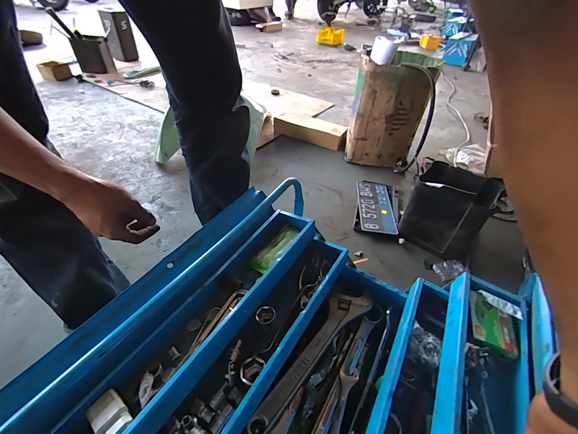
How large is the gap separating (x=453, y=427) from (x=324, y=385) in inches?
9.05

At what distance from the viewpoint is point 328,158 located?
1.224 metres

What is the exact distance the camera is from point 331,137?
4.093ft

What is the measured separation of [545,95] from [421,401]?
44.3 cm

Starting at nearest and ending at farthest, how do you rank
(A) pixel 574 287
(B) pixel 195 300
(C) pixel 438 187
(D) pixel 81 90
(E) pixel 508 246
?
(A) pixel 574 287
(B) pixel 195 300
(C) pixel 438 187
(E) pixel 508 246
(D) pixel 81 90

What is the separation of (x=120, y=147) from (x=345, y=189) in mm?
985

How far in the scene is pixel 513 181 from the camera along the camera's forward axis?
0.192 m

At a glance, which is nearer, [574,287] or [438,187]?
[574,287]

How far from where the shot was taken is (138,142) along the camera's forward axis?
125.6 cm

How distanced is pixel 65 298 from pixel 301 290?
0.411 metres

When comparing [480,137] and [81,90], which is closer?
[480,137]

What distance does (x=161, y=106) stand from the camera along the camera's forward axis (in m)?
1.617

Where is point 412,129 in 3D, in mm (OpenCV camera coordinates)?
(507, -359, 1129)

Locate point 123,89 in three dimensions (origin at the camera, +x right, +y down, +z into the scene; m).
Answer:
(-1.038, -0.799, 1.722)

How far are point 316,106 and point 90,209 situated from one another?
4.888ft

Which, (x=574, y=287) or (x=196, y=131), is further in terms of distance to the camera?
(x=196, y=131)

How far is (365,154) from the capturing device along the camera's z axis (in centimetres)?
113.6

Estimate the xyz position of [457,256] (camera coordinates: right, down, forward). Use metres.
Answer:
(0.473, 0.111, 0.770)

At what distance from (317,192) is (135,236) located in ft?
2.280

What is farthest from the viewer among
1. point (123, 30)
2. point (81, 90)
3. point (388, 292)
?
point (123, 30)

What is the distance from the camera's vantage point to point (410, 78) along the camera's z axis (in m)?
0.949

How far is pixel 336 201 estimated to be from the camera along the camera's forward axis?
97.6 centimetres

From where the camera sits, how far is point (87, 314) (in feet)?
1.497
